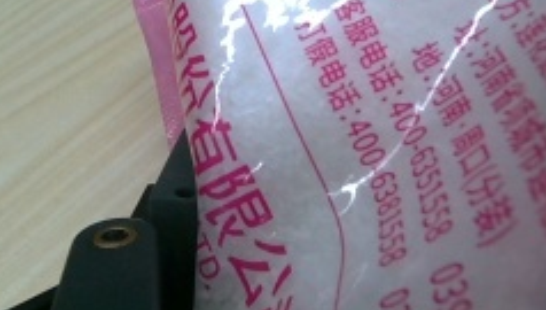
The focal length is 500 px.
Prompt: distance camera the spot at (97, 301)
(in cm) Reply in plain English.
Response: From where the picture was taken, the spot at (97, 301) is about 6.1 cm away.

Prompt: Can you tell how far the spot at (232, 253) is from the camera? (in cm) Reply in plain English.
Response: From the viewpoint of this photo, the spot at (232, 253) is 8.2 cm away.

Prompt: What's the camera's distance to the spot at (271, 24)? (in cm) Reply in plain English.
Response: The distance between the camera and the spot at (271, 24) comes out to 9.9 cm.

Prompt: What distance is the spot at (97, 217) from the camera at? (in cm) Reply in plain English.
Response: Along the camera's viewing axis, the spot at (97, 217) is 15.5 cm out.

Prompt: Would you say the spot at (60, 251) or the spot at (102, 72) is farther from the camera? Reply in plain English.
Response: Of the spot at (60, 251) and the spot at (102, 72), the one farther from the camera is the spot at (102, 72).

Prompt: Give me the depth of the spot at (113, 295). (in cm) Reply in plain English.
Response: From the lens, the spot at (113, 295) is about 6.2 cm away.

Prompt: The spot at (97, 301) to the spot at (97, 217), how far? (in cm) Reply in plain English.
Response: As the crow flies, the spot at (97, 301) to the spot at (97, 217) is 10.0 cm.

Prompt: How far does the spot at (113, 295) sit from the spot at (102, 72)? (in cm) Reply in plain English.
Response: The spot at (113, 295) lies at a distance from the spot at (102, 72) of about 14.2 cm.

